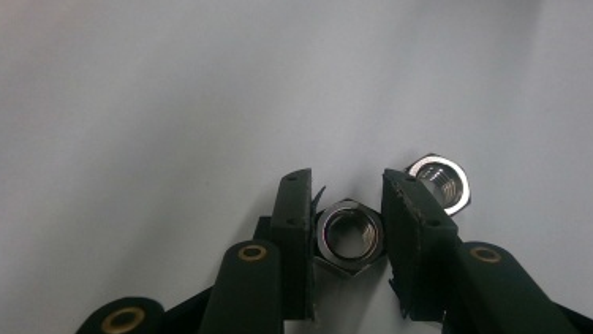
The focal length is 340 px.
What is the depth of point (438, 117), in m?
0.133
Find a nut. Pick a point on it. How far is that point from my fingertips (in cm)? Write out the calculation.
Where the fingertips would meet: at (346, 200), depth ≈ 11.4 cm
Nut: at (441, 174), depth ≈ 9.6 cm
Ahead = object depth - fingertip depth = 9.6 - 11.4 = -1.8 cm
Right of the fingertips ≈ 2.5 cm
Down from the fingertips ≈ -0.8 cm
Total distance = √(ahead² + right² + down²) = √((-1.8)² + 2.5² + (-0.8)²) = 3.2 cm
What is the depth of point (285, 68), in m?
0.135
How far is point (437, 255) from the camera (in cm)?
7.1
